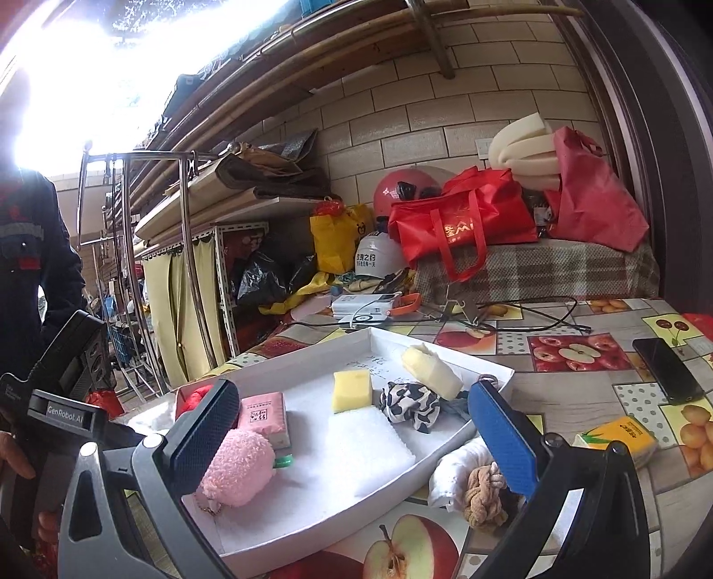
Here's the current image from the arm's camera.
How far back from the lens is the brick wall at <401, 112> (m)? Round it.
0.94 m

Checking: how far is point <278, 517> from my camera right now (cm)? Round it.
15 cm

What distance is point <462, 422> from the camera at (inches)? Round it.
9 in

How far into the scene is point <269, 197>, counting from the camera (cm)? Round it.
81 cm

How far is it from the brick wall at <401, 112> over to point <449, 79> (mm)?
265 mm

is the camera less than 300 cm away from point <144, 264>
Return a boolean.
true

